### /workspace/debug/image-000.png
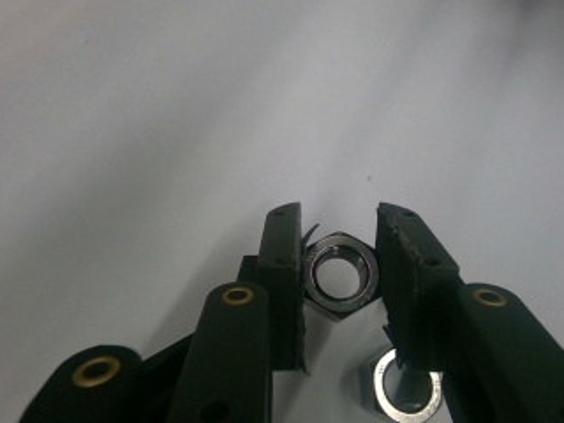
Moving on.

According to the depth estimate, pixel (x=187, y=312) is 12.0 cm from the camera.
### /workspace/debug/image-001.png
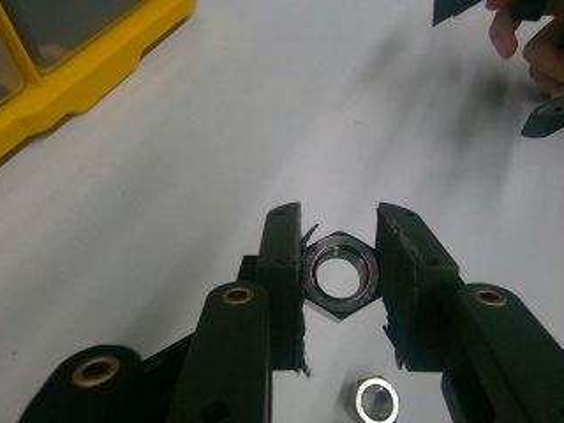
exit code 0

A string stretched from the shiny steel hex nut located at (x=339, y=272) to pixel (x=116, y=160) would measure 14.0 cm.
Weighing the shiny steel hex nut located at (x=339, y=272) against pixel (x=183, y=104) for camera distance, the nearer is the shiny steel hex nut located at (x=339, y=272).
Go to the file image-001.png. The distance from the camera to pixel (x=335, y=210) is 22.6 cm.
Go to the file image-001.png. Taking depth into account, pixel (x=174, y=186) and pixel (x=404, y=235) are 16.3 cm apart.
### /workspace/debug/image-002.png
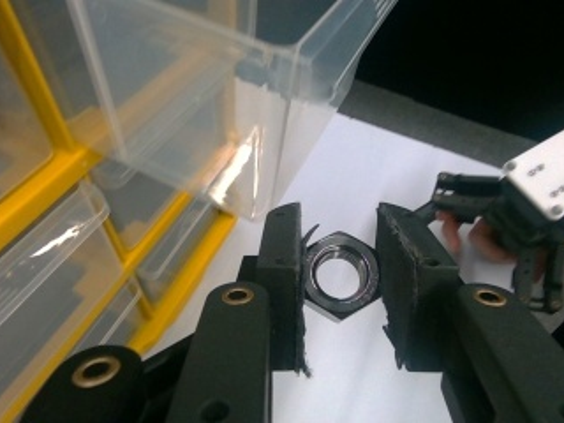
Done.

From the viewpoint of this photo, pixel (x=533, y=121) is 131.9 cm away.
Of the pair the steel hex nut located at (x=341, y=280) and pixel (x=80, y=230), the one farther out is the steel hex nut located at (x=341, y=280).
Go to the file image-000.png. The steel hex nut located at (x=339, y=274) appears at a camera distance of 11.0 cm.
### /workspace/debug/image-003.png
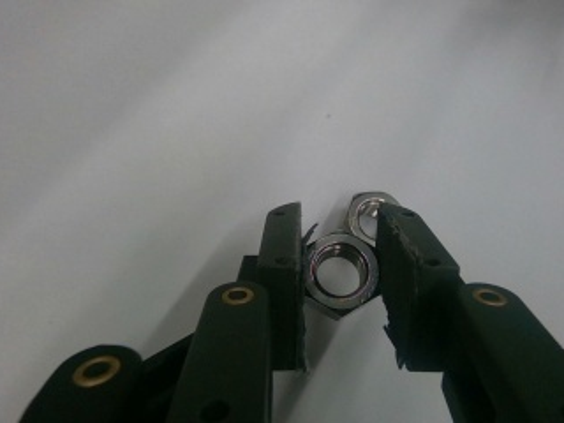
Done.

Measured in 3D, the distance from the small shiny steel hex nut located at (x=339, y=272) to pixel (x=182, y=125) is 8.0 cm.
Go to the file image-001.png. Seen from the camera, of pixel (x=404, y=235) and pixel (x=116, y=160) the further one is pixel (x=116, y=160).
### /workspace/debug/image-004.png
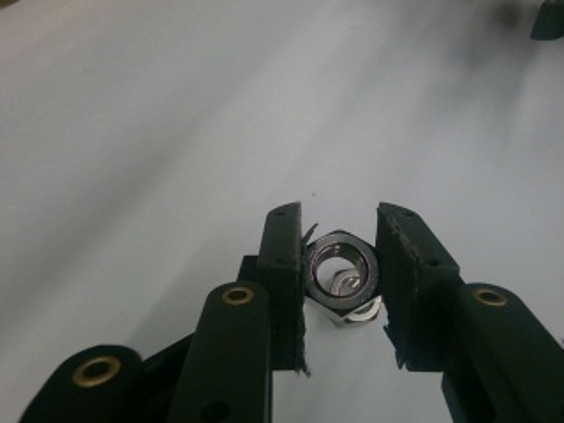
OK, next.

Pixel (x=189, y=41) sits 21.2 cm from the camera.
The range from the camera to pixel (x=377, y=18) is 24.7 cm.
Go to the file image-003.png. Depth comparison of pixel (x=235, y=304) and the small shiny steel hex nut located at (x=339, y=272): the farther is the small shiny steel hex nut located at (x=339, y=272).
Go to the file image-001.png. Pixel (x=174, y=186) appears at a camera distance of 22.0 cm.
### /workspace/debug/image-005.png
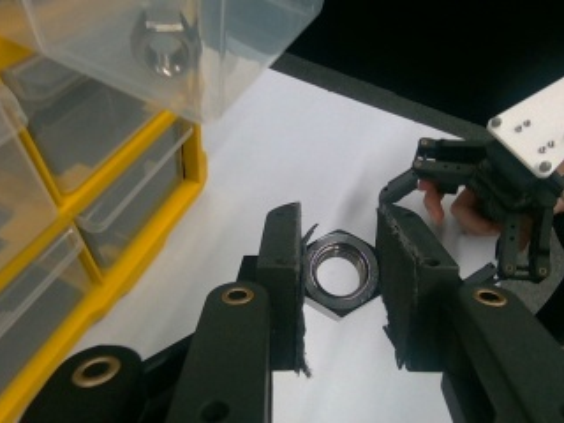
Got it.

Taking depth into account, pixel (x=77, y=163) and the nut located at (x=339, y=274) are 23.0 cm apart.
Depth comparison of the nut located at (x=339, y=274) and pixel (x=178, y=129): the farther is the nut located at (x=339, y=274).
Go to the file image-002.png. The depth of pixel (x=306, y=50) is 10.1 cm.
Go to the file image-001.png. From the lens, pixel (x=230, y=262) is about 20.2 cm away.
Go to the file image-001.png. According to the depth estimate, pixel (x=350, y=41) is 30.5 cm from the camera.
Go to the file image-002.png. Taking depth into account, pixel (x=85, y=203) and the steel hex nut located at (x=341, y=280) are 26.6 cm apart.
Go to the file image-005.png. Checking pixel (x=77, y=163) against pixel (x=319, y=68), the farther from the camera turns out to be pixel (x=319, y=68).
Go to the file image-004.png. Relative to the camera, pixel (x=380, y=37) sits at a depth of 23.9 cm.
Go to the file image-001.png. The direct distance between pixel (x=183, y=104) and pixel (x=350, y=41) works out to 14.6 cm.
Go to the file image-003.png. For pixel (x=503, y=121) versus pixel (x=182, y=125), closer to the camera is pixel (x=182, y=125).
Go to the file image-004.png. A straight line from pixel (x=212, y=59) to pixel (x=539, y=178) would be 19.4 cm long.
